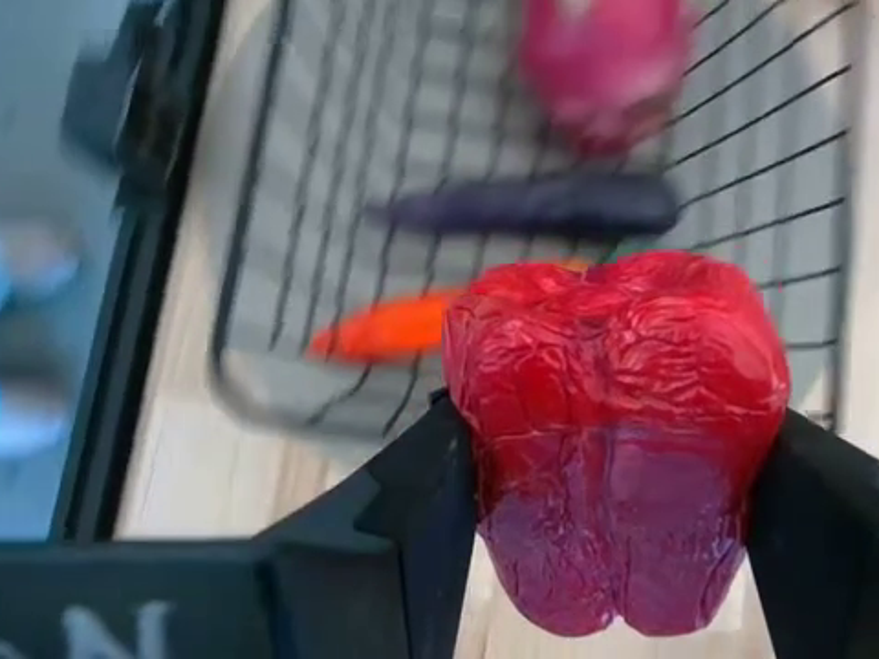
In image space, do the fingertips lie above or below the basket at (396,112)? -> below
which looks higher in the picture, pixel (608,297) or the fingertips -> pixel (608,297)
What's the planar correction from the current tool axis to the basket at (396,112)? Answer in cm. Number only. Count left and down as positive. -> (+8.4, -5.4)
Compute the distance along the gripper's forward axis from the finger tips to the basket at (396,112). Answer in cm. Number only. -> 26.0
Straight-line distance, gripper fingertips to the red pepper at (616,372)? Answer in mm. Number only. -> 30
